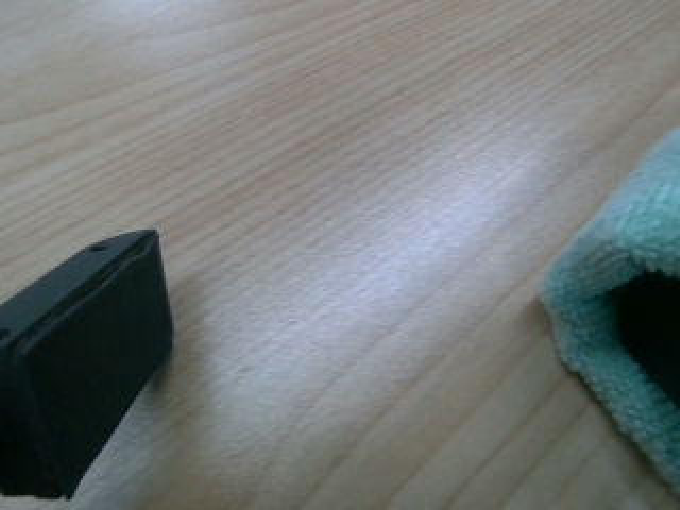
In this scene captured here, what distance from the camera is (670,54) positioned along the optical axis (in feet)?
0.41

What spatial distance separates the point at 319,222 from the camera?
10.6 centimetres

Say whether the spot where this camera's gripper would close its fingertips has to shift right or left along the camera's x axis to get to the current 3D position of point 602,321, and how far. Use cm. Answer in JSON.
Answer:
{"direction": "right", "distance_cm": 3.7}

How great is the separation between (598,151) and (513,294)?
46 mm

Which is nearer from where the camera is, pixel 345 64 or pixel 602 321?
pixel 602 321

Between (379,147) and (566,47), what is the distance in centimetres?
6.4

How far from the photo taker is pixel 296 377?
93 mm

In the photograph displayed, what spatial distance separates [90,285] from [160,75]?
77mm

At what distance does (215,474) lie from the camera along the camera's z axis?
3.40 inches

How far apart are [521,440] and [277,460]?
0.154ft

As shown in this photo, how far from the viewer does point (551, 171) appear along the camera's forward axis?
111 millimetres

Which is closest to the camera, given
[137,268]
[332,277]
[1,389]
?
[1,389]

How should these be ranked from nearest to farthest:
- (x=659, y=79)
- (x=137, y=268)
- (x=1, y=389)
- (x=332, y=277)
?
(x=1, y=389)
(x=137, y=268)
(x=332, y=277)
(x=659, y=79)

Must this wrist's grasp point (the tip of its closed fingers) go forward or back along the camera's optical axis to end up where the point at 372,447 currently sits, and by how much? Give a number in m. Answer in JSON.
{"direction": "back", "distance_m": 0.020}

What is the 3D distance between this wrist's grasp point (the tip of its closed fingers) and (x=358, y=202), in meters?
0.01

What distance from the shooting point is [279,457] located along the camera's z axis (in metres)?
0.09

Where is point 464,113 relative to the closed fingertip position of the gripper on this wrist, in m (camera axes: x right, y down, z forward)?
(0.021, -0.032, 0.010)

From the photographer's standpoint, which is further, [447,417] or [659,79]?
[659,79]

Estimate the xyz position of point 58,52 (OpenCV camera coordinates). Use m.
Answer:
(-0.076, -0.055, 0.128)

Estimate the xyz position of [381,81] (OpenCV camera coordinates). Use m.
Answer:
(0.011, -0.046, 0.122)

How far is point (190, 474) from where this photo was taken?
87mm

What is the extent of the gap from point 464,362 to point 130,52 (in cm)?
11.7

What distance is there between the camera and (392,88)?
0.12m

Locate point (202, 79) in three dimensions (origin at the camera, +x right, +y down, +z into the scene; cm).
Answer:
(-3.6, -4.6, 12.3)

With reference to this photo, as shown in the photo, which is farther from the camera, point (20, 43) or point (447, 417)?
point (20, 43)

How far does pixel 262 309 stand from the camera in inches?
3.88
